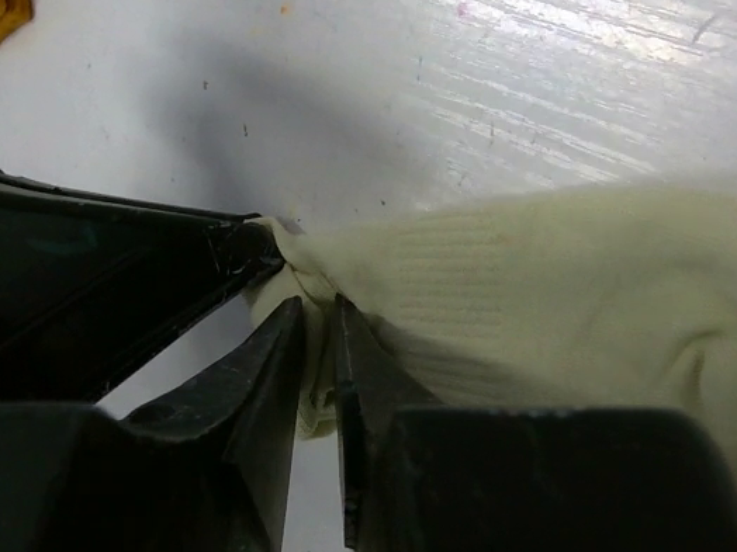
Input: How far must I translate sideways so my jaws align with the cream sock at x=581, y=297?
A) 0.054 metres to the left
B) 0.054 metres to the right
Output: B
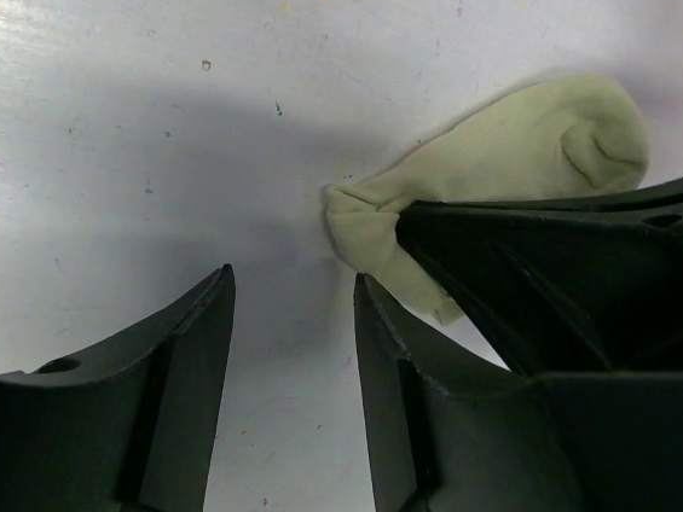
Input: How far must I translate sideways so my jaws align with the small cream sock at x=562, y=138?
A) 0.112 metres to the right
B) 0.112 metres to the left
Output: A
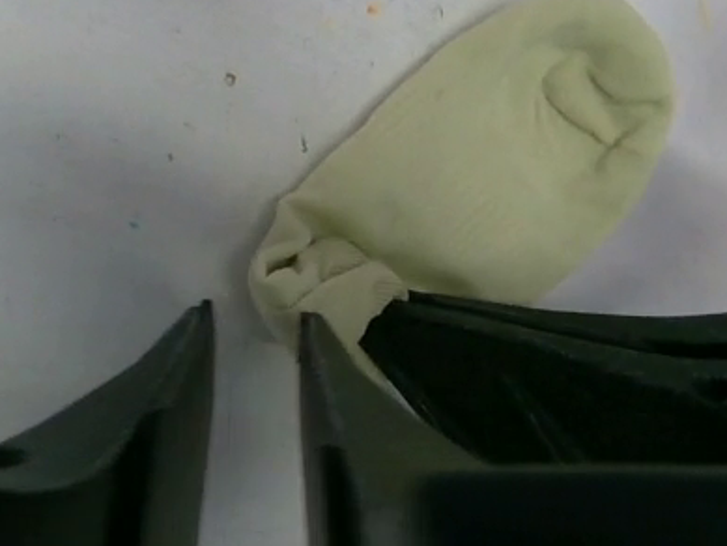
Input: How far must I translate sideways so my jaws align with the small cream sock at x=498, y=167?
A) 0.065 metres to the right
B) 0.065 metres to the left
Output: A
